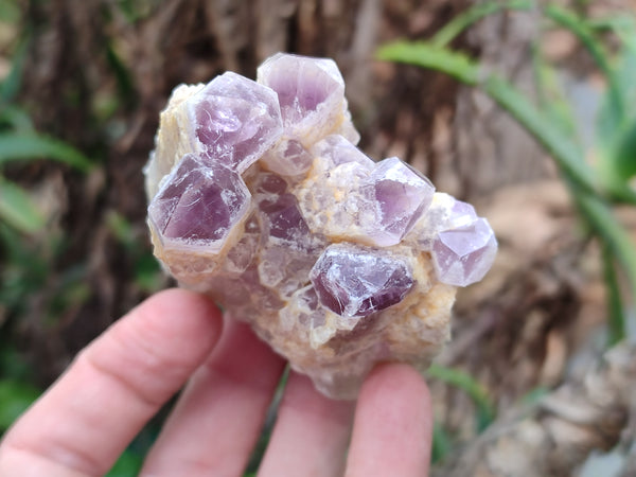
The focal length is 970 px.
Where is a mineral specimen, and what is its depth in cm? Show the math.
Location: (307, 225)
Edge pixels: (168, 104), (444, 339)
Apparent size = √((444 − 168)² + (339 − 104)²) = 362 px
Physical size ≈ 8.0 cm
Distance from the camera = focal length × physical size / apparent size = 970 × 8.0 / 362 = 21.4 cm
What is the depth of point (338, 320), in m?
0.21
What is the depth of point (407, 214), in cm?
20.9
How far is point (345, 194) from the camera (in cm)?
21.3
